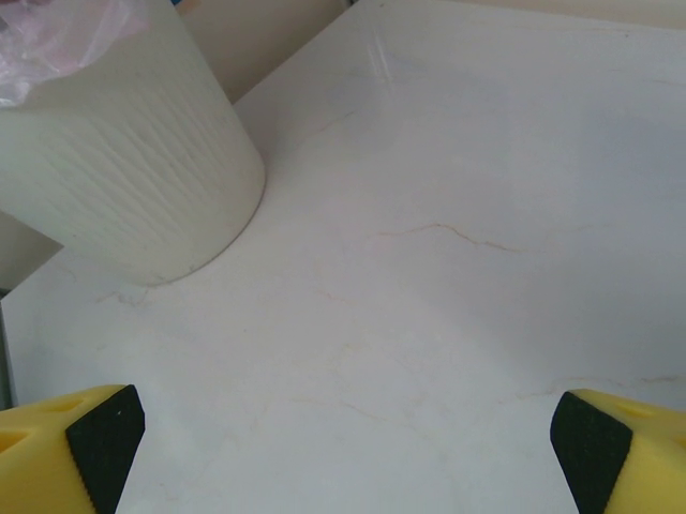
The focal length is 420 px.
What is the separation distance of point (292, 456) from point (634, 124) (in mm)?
375

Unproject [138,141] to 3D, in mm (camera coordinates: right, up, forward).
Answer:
(-159, 91, 329)

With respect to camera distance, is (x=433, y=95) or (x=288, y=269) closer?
(x=288, y=269)

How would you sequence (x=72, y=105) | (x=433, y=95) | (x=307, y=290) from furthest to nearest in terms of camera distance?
(x=433, y=95), (x=307, y=290), (x=72, y=105)

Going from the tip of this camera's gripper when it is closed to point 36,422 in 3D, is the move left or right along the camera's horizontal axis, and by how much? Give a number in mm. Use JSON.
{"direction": "left", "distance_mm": 54}

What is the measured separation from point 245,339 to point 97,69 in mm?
232

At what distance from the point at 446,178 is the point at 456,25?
0.259 meters

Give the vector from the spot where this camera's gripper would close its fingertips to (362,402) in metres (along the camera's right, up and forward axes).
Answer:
(0.014, -0.069, 0.203)

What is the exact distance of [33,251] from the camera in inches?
23.37

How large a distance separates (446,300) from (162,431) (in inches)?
9.95

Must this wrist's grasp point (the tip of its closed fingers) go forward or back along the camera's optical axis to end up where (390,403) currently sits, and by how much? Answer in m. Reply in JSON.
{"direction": "forward", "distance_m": 0.196}

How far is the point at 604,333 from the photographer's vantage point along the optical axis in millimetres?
266

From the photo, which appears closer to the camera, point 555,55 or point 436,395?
point 436,395

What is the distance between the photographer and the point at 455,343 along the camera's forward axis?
11.72 inches

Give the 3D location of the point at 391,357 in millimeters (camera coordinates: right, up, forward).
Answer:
(37, -74, 309)

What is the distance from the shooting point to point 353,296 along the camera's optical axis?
0.351 metres

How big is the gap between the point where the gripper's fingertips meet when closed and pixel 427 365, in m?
0.215

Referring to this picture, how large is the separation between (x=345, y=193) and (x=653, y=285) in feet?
0.866

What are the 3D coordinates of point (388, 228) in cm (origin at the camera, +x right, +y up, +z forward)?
(4.3, 2.5, 37.8)

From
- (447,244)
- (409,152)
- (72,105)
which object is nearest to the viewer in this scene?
(72,105)

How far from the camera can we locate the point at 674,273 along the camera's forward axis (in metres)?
0.270

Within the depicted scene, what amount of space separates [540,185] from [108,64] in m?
0.338

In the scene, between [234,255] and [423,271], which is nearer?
[423,271]

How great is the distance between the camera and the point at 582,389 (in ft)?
0.829

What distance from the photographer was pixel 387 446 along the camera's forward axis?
0.903 feet

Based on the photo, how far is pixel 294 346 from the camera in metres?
0.345

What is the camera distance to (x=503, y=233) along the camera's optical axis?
0.332 meters
